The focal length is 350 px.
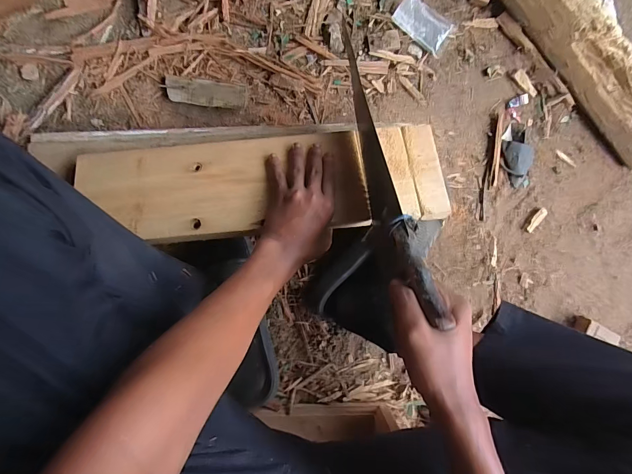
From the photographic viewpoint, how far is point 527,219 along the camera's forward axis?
0.587 m

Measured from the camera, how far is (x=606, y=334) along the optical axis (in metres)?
0.562

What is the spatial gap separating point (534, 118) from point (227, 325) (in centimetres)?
59.9

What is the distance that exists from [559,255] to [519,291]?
8.9 centimetres

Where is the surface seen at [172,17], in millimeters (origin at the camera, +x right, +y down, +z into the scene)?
(-226, -347, 556)

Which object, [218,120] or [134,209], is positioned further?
[218,120]

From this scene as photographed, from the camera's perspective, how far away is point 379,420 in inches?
21.05

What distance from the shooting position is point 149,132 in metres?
0.502

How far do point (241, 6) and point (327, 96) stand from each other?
194mm

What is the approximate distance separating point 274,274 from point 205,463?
0.164 metres

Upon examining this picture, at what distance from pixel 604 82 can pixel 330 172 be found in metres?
0.472

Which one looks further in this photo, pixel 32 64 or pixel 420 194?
pixel 32 64

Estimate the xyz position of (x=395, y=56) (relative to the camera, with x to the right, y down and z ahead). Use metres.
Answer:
(0.129, -0.293, 0.575)

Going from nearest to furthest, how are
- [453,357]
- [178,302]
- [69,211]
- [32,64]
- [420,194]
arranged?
[69,211], [453,357], [178,302], [420,194], [32,64]

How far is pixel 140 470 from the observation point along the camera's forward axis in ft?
0.598

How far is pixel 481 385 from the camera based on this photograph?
0.405 m

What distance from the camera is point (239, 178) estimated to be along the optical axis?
448 millimetres

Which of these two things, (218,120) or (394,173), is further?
(218,120)

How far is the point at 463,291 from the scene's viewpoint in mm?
577

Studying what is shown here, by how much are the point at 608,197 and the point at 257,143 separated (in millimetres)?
575

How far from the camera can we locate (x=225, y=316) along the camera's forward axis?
10.80 inches

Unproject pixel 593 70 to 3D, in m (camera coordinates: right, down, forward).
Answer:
(0.431, -0.259, 0.549)

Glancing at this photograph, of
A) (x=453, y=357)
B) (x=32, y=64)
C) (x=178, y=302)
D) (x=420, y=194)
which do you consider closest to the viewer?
(x=453, y=357)
